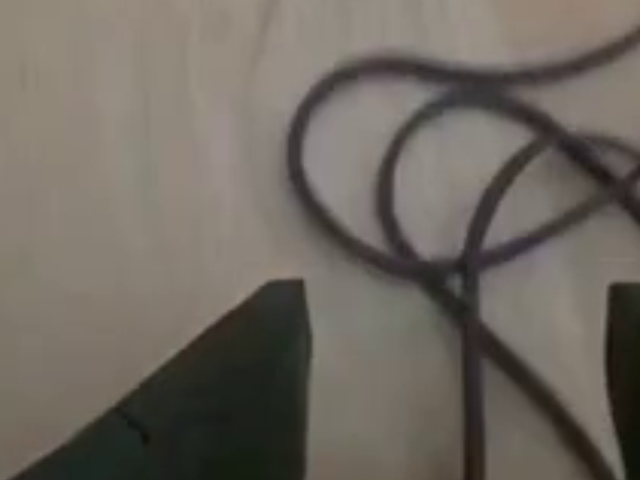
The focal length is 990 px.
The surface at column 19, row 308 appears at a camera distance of 129 mm.
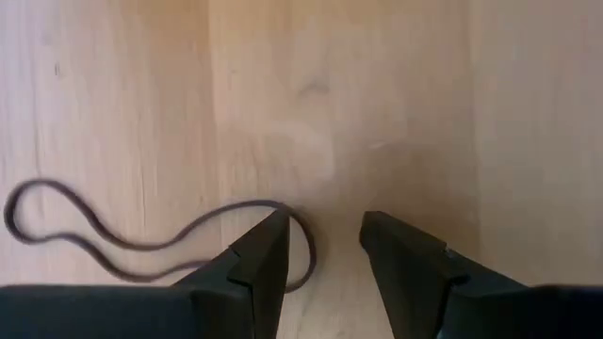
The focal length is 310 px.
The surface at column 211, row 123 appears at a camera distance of 115 mm.
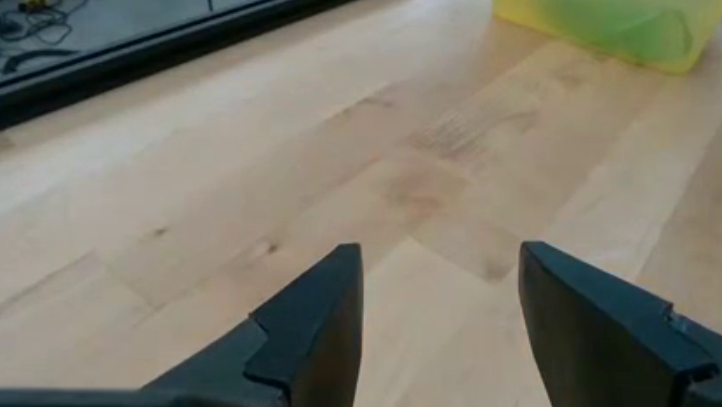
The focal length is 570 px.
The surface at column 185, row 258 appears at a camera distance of 246 mm.
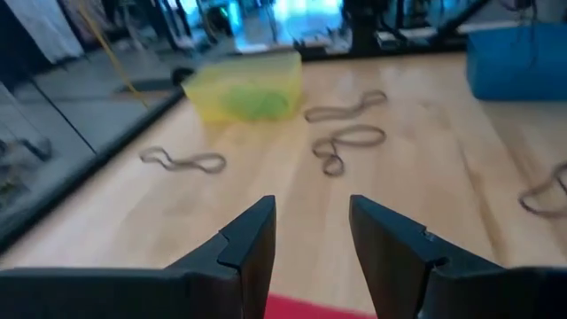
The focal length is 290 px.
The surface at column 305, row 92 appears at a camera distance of 531 mm.
